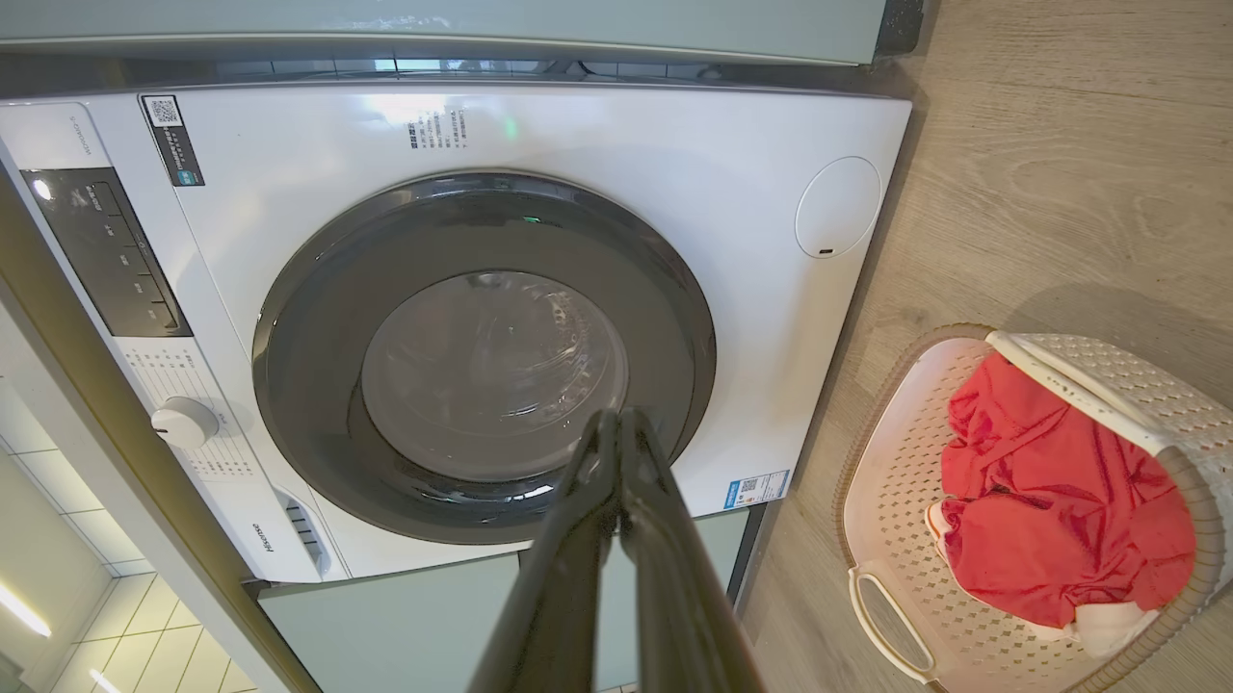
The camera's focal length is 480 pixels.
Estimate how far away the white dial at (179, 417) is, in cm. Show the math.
True size ≈ 5.6 cm
Opposite edges: (164, 402), (204, 442)
Size in pixels = sqrt((204 - 164)^2 + (442 - 402)^2) = 57 px
Depth = focal length * true size / size in pixels = 480 * 5.6 / 57 = 47.2 cm
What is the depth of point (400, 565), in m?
0.664
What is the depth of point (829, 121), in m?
0.489
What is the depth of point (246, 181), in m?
0.402
